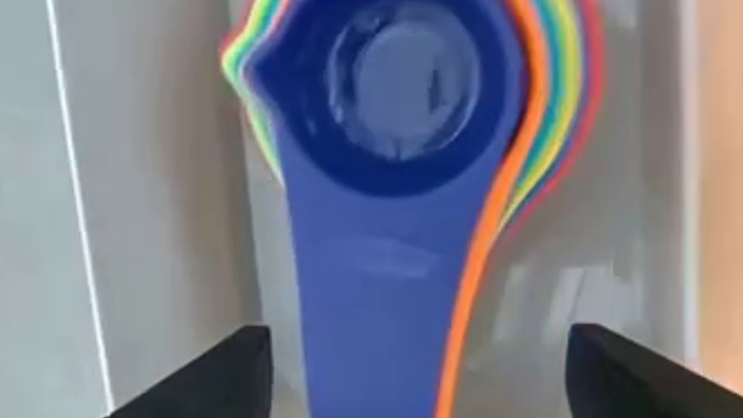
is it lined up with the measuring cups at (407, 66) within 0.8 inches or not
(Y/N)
N

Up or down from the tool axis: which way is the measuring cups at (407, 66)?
up

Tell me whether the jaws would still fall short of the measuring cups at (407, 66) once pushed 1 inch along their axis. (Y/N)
Y

